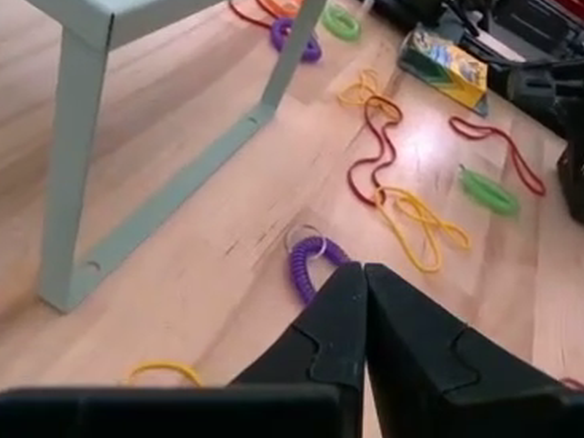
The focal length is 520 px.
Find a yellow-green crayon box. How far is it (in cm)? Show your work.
Pixel: (435, 61)
Endpoints: (403, 41), (485, 90)
Size in the image = sqrt((485 - 403)^2 + (90 - 41)^2) = 96 px
Physical size: about 10.3 cm
Distance from the camera = focal length * physical size / size in the image = 520 * 10.3 / 96 = 55.8 cm
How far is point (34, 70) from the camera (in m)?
0.317
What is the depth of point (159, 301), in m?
0.254
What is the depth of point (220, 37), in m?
0.438
